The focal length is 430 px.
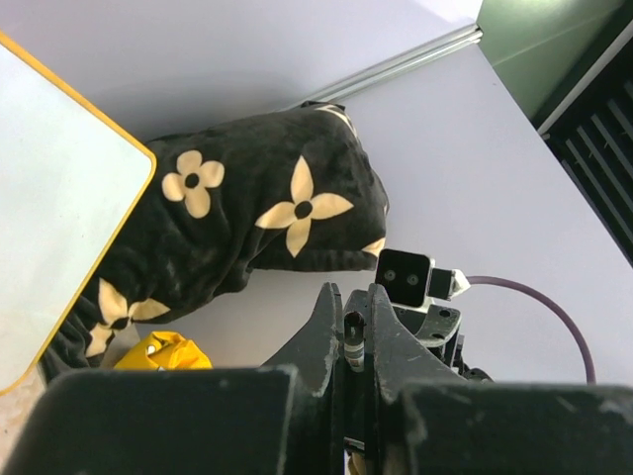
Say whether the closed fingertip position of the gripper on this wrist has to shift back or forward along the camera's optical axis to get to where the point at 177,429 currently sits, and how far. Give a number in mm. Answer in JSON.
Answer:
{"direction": "back", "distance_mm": 116}

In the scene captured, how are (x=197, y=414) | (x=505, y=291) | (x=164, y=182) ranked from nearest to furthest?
(x=197, y=414) < (x=164, y=182) < (x=505, y=291)

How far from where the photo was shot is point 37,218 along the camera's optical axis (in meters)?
0.369

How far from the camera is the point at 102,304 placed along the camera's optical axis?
2.078ft

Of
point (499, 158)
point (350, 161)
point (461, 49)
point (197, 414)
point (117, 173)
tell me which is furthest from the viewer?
point (461, 49)

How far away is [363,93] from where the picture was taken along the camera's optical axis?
38.64 inches

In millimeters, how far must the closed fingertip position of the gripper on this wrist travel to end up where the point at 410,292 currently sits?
188

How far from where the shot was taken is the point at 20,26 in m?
0.583

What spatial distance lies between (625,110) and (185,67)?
2.231 m

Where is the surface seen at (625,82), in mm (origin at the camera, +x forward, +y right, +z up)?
(1953, 1524, 765)

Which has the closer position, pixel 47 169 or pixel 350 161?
pixel 47 169

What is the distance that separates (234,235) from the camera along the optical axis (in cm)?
69.7

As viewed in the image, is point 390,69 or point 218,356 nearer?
point 218,356

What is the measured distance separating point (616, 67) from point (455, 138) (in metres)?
1.656

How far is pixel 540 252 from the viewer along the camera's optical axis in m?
0.852

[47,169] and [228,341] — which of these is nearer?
[47,169]

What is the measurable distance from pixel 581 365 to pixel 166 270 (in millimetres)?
779

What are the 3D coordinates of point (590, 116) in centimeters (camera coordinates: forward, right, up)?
(227.3, 155.8, 68.9)

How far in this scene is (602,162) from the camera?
2.341m

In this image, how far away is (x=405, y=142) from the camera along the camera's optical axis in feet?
3.090

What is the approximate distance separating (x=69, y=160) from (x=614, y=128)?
259.5 centimetres

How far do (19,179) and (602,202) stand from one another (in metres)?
2.936

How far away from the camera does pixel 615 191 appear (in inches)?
91.87

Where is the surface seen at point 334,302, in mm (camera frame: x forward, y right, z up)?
(128, 6, -19)

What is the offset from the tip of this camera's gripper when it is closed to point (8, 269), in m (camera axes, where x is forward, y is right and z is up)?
(0.222, -0.264, -0.007)

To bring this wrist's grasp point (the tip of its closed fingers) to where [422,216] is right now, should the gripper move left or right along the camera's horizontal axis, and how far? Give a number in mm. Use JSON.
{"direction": "right", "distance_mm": 214}

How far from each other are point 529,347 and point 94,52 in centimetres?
90.9
